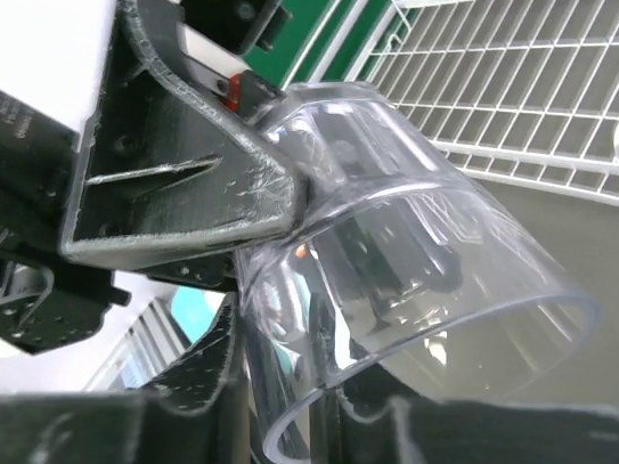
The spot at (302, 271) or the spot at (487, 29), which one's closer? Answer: spot at (302, 271)
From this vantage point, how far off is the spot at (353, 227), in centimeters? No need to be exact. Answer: 10
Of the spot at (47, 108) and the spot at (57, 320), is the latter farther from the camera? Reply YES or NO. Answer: NO
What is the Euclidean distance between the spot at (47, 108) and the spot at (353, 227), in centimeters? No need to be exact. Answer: 63
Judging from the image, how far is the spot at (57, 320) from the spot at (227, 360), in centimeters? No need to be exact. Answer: 21
